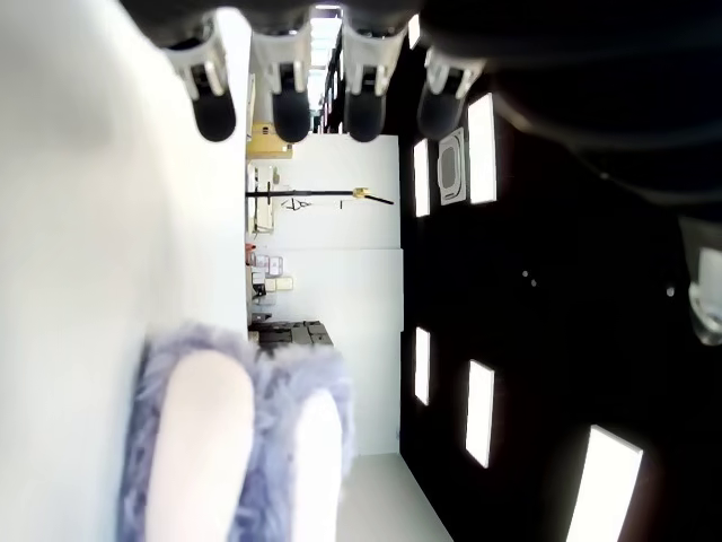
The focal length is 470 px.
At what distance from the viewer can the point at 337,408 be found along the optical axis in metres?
0.15

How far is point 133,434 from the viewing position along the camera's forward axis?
0.10 meters

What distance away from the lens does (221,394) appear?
11.0cm

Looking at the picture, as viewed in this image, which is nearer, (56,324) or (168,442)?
(56,324)

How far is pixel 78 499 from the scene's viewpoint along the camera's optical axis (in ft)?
0.21

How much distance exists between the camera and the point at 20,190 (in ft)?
0.17

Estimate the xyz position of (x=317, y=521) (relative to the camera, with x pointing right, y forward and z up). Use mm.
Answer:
(-11, 113, -64)

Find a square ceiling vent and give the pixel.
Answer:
(452, 167)

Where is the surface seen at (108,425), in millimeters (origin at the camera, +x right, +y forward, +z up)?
(-52, 84, -30)

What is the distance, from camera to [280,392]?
0.13 m

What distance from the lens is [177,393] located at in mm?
101

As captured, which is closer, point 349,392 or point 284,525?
point 284,525

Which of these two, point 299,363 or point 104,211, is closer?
point 104,211

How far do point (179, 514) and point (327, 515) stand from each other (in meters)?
0.05

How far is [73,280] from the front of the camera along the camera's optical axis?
0.07 meters

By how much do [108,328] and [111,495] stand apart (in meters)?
0.04

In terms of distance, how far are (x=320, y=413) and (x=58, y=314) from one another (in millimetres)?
88

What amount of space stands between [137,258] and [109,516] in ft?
0.22
